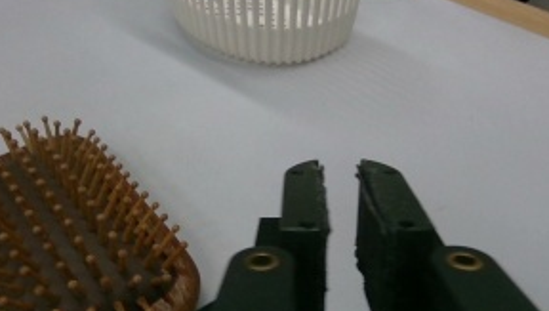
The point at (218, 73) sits 28.7 centimeters from the camera.
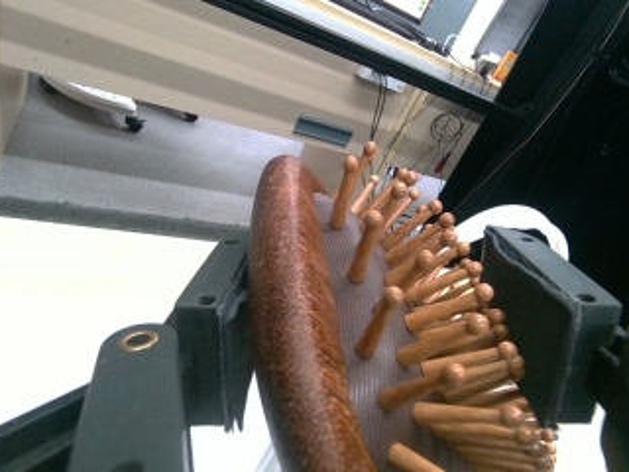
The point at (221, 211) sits 148.3 centimeters from the camera.
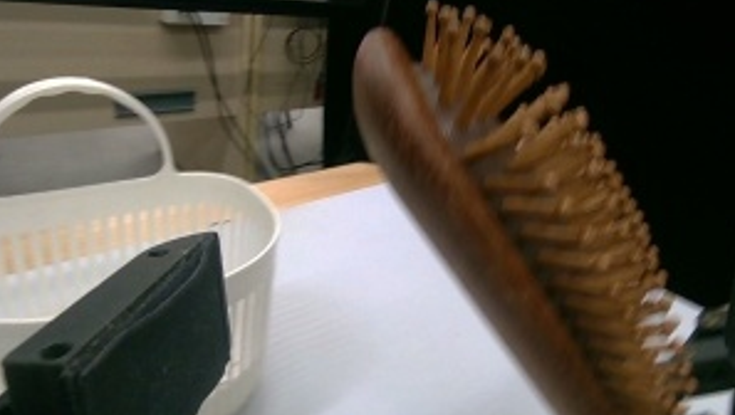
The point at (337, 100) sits 151.6 centimeters from the camera.
